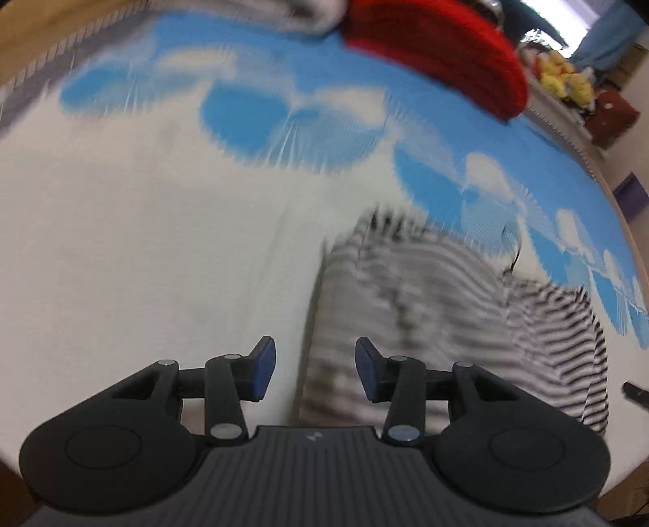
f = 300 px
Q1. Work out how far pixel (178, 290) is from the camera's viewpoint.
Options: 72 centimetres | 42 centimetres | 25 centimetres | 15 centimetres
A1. 25 centimetres

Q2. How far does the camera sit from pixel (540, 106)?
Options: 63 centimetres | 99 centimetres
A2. 99 centimetres

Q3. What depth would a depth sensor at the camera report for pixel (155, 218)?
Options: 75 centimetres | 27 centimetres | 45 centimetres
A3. 27 centimetres

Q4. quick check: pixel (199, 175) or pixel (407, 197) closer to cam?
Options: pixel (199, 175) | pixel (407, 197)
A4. pixel (199, 175)

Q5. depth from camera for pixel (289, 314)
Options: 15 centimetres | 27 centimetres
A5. 27 centimetres

